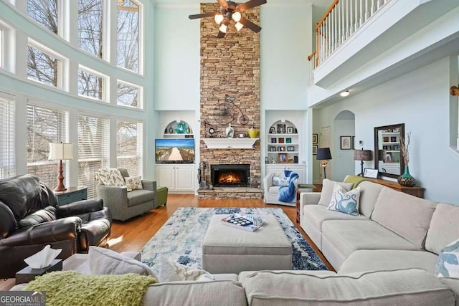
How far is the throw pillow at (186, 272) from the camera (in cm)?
105.4
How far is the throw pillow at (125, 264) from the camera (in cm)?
98.7
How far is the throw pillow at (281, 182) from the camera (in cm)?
533.6
